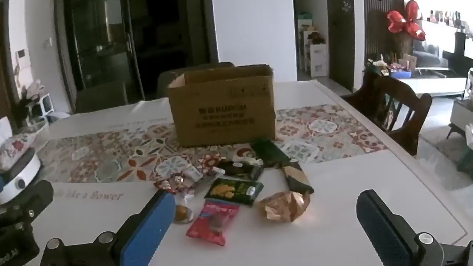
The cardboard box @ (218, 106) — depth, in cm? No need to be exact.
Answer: 46 centimeters
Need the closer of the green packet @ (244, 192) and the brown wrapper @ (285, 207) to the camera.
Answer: the brown wrapper
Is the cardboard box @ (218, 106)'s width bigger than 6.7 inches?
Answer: yes
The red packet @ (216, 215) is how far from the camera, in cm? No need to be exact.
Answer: 29 centimeters
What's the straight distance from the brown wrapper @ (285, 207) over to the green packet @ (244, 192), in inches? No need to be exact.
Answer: 3 inches
